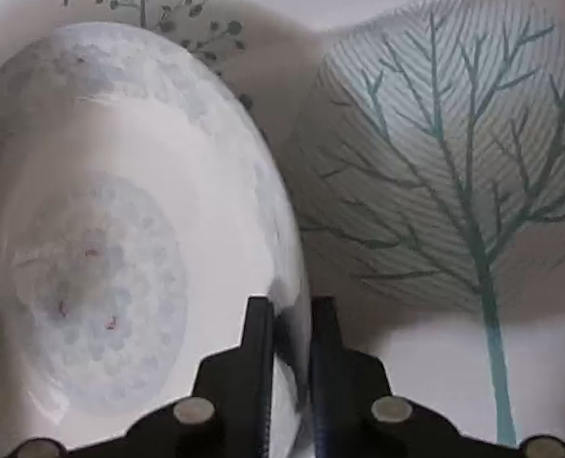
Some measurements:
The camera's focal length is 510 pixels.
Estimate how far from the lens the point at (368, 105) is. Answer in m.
Approx. 0.135 meters
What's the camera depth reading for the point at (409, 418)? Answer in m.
Approx. 0.079 meters
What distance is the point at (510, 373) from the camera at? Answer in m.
Approx. 0.114 meters
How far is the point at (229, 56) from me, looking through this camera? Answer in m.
Approx. 0.154 meters
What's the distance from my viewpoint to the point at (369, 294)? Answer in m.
Approx. 0.130 meters
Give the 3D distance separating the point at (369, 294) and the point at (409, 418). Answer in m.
Approx. 0.053 meters
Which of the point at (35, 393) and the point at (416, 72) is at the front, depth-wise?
The point at (416, 72)
